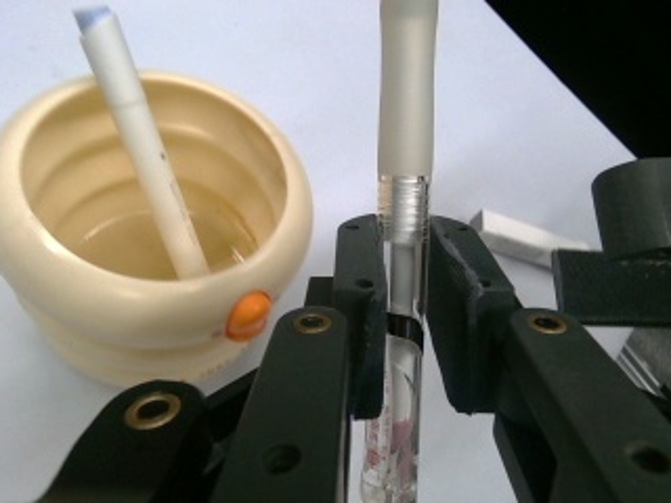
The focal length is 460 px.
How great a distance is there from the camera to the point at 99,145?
0.183m

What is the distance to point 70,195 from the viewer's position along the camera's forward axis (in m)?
0.195

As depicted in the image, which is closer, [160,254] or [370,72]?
[160,254]

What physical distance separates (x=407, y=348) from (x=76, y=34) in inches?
11.53

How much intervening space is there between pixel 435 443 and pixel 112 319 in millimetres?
181

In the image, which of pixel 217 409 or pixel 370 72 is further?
pixel 370 72

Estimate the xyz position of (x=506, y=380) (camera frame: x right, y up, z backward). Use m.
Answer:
(0.030, -0.023, -0.077)

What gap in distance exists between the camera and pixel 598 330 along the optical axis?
322 millimetres

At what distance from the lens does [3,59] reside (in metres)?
0.258

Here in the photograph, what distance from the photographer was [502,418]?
7.8cm

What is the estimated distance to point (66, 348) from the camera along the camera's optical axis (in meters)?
0.179

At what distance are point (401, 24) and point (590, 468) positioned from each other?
8.4cm

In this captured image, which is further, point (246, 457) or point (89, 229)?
point (89, 229)

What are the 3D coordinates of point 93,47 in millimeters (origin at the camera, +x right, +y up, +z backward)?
(-73, 62, -143)

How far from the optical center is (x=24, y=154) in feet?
0.454

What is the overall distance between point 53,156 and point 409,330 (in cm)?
14.0

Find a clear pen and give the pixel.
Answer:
[407,135]

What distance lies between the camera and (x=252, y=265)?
14.5 centimetres
